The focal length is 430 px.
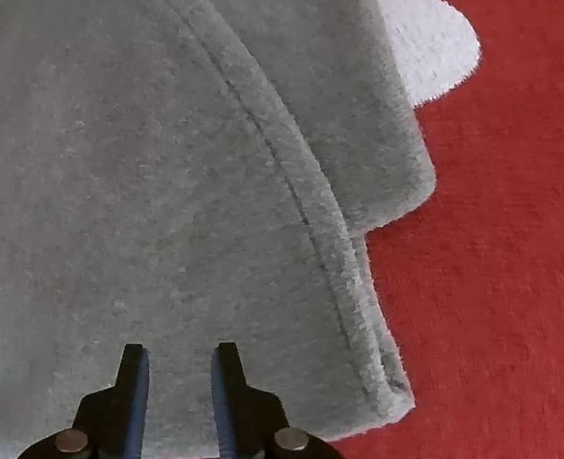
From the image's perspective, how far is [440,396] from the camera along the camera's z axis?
17.2cm

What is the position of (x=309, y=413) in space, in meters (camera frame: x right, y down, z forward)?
(0.012, 0.063, 0.142)

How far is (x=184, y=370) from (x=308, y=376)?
0.047 metres

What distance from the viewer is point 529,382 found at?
6.49 inches

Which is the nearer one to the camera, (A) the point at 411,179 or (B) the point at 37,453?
(B) the point at 37,453

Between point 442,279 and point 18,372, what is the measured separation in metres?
0.198

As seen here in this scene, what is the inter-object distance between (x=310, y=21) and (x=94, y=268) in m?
0.139

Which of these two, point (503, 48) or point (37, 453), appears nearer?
point (37, 453)

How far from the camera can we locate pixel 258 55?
0.170 metres

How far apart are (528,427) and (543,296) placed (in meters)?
0.061

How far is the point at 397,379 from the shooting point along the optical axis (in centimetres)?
14.5

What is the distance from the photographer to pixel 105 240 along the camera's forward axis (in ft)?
0.554

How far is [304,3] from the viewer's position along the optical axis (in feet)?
0.550

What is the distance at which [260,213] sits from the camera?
6.07 inches

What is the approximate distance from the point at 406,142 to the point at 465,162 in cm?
3.8

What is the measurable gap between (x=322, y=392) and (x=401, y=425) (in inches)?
2.37

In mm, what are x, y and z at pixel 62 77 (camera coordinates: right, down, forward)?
(-105, -78, 186)

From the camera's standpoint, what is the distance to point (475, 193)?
172 mm

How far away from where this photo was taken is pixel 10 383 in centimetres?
17.2

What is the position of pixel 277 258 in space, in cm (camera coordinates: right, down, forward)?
(-0.2, 1.0, 15.2)
